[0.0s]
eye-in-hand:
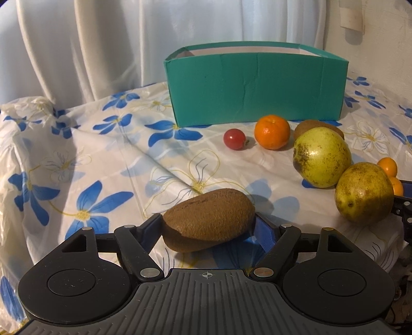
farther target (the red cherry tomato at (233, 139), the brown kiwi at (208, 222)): The red cherry tomato.
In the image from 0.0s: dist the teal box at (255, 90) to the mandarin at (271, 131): 7.7 cm.
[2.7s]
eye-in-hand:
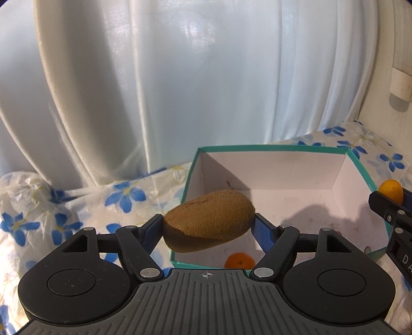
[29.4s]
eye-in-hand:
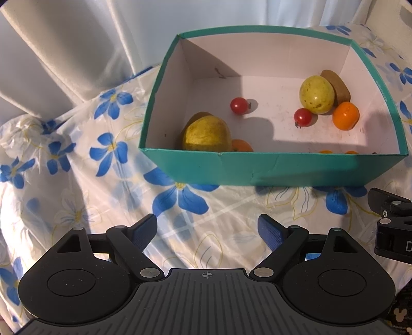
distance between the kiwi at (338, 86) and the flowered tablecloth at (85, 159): 47.2 cm.
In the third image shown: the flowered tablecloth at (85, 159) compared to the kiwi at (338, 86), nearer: The kiwi.
